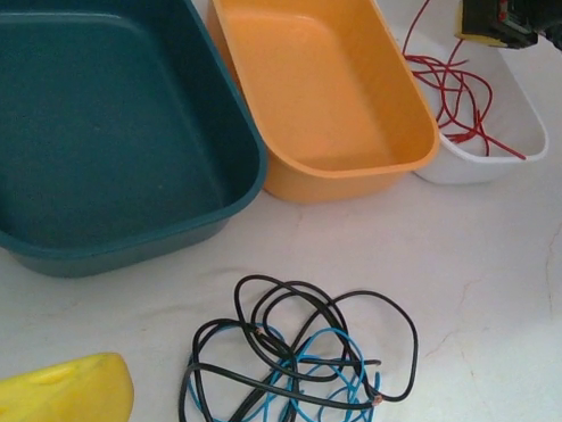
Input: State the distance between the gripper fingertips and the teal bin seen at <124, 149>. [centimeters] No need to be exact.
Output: 29 cm
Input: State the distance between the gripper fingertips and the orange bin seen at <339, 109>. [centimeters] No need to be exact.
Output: 37 cm
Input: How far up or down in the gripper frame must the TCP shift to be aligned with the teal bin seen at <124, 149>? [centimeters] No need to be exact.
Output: down 3 cm
